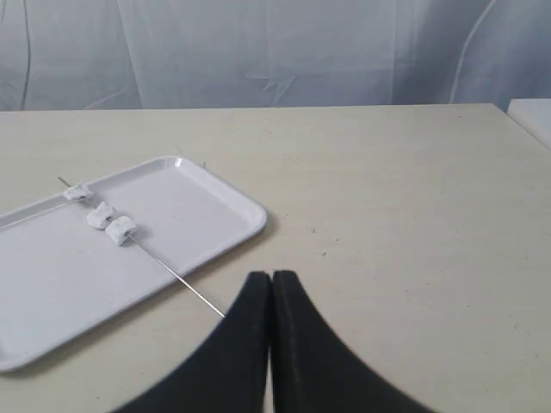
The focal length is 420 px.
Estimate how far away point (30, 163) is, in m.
0.536
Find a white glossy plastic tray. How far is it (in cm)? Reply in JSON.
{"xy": [67, 280], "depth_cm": 36.2}
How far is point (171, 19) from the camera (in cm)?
69.6
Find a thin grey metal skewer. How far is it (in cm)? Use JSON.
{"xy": [87, 201], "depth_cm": 46.1}
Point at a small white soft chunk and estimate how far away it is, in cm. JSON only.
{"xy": [123, 225], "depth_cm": 42.1}
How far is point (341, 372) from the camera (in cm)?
7.0
